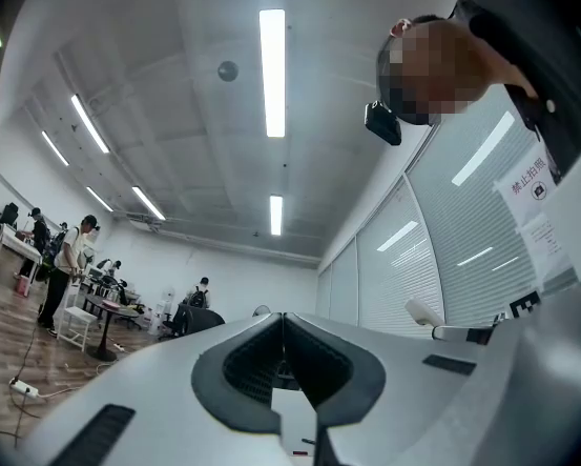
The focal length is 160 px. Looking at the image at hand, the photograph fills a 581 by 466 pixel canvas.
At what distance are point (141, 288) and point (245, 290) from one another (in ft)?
10.475

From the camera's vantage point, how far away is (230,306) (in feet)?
11.931

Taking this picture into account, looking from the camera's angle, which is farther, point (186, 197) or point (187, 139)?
point (186, 197)

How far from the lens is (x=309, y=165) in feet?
8.804

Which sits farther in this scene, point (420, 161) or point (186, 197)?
point (186, 197)

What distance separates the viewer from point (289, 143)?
238.2 centimetres

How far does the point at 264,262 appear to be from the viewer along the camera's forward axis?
4260mm

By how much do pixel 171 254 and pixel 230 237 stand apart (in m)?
1.934

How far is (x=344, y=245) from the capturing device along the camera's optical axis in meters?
2.476

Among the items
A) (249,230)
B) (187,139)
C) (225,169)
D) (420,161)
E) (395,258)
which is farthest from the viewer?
(249,230)

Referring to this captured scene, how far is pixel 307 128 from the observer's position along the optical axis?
2.121 meters

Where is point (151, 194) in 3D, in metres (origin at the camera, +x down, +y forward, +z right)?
(-1.191, 3.738, -4.131)

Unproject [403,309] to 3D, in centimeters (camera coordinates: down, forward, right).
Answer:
(55.2, 94.2, 82.7)

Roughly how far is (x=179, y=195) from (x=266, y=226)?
8.529 feet

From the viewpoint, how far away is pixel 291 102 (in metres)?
1.821

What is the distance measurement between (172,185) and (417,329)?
504.7cm

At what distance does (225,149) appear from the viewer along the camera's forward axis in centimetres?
258.7

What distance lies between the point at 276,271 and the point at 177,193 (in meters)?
3.488

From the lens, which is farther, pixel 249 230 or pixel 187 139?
pixel 249 230

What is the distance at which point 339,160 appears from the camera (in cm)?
247.4

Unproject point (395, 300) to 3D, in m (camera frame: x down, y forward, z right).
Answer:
(0.526, 1.064, 0.831)

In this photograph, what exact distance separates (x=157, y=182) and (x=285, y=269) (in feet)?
13.840

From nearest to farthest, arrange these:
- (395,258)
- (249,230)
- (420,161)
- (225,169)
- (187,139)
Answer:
(420,161) → (395,258) → (187,139) → (225,169) → (249,230)
